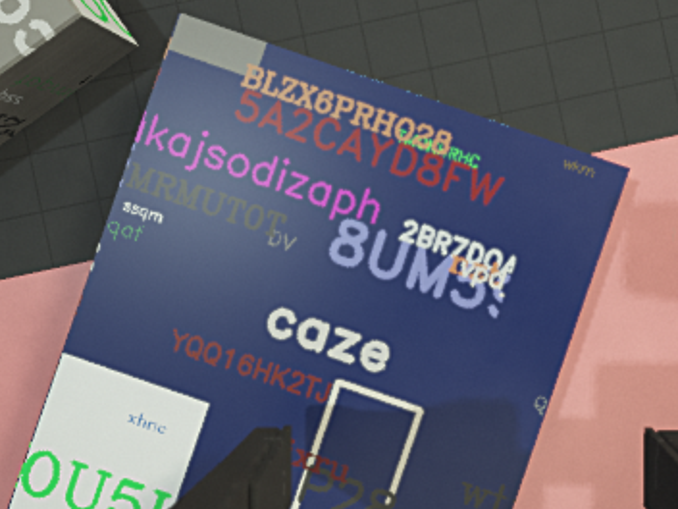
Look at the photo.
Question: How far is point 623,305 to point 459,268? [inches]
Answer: about 2.5 in

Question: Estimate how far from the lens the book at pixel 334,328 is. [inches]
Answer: about 5.5 in

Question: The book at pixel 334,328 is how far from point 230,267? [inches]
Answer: about 1.2 in

